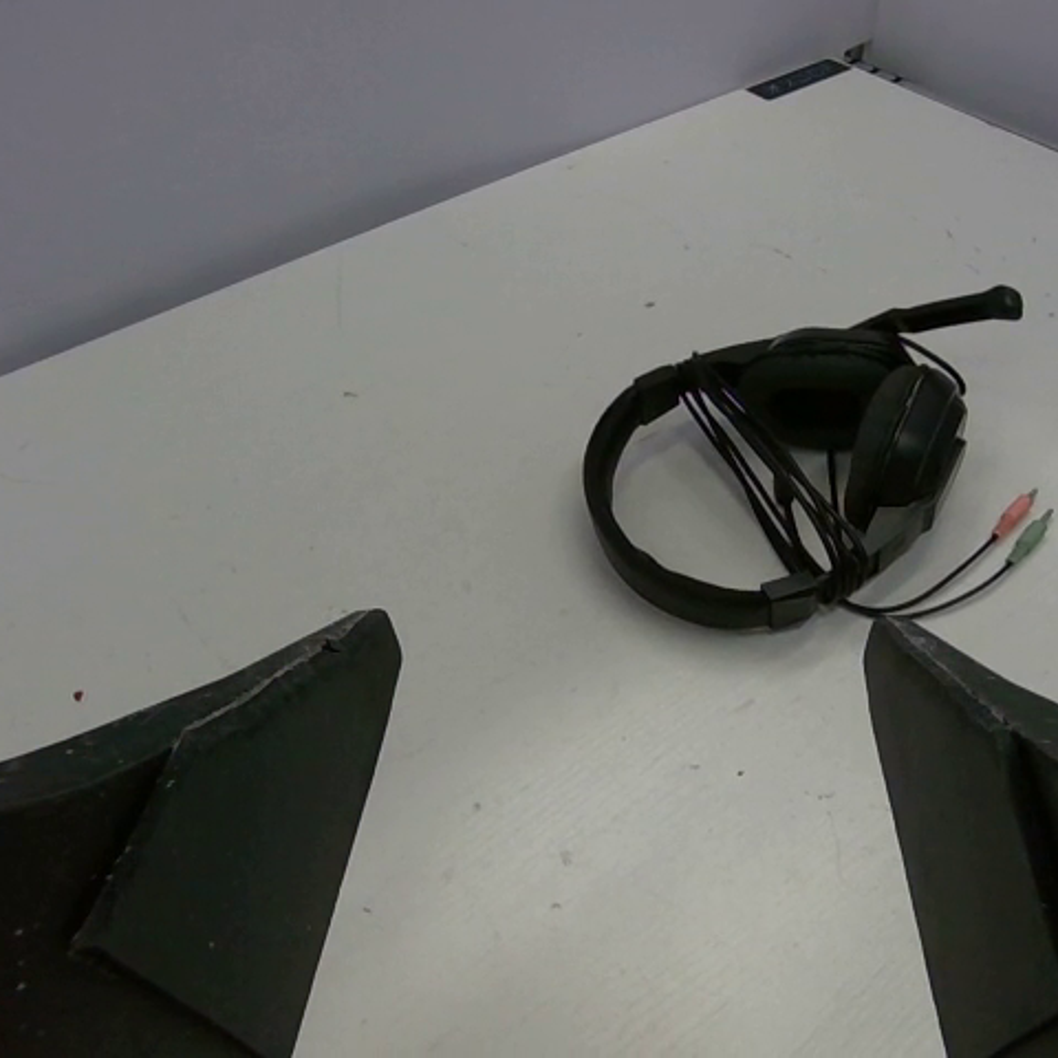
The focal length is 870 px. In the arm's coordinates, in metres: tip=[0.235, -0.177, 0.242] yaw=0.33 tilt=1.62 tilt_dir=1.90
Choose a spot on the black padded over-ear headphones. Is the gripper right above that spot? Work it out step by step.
Black padded over-ear headphones: pixel (829, 391)
Where the gripper would land: (659, 996)
Offset right in the picture ≈ 0.089 m
Offset up in the picture ≈ 0.269 m
Picture right, in the arm's axes = (cos(yaw), sin(yaw)) = (cos(0.33), sin(0.33)) = (0.946, 0.324)
Picture up, in the arm's axes = (-sin(yaw), cos(yaw)) = (-0.324, 0.946)
Move = offset right × picture right + offset up × picture up = 0.089 × (0.946, 0.324) + 0.269 × (-0.324, 0.946) = (-0.003, 0.283) m
New position = tip + move = (0.235, -0.177) + (-0.003, 0.283) = (0.232, 0.106) m
Distance to move = √((-0.003)² + 0.283²) = 0.283 m
Lined up (within 0.02 m)? 0.283 ≥ 0.02, so no
